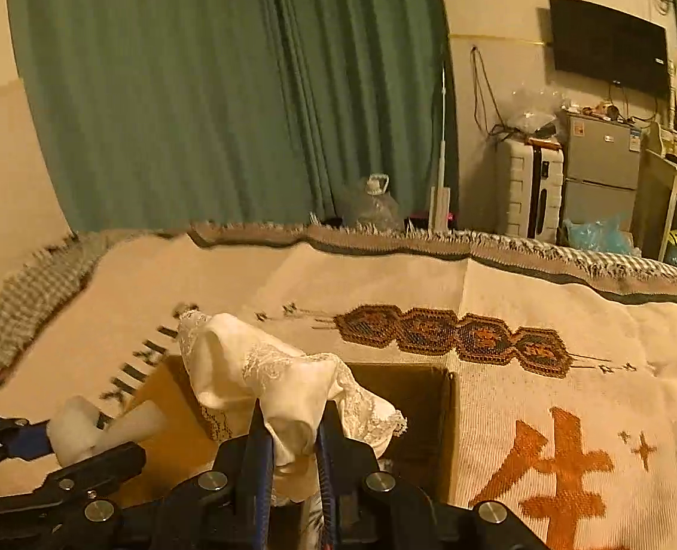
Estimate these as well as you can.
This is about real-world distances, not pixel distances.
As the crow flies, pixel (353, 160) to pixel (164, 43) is 4.4 feet.
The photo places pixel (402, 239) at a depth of 1.8 feet.
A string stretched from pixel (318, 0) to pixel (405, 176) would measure 3.9 feet.
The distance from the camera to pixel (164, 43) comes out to 3.5 feet.
